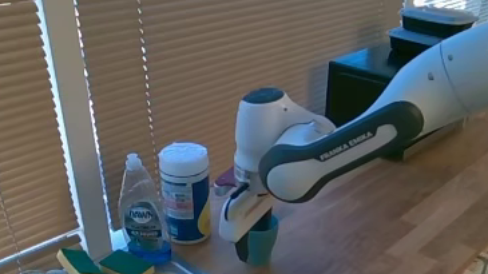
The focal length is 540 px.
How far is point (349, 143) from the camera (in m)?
0.761
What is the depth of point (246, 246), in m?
1.047
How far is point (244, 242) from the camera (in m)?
1.030
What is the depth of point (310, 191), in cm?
81.9
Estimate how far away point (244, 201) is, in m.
0.950
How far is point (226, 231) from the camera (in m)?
0.968
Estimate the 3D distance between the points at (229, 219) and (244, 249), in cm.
11.4
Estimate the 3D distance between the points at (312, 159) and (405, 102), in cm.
15.1
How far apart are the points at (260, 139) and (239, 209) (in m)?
0.128
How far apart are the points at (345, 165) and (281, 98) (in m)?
0.172
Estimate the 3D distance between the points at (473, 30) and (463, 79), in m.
0.069
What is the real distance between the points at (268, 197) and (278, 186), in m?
0.205
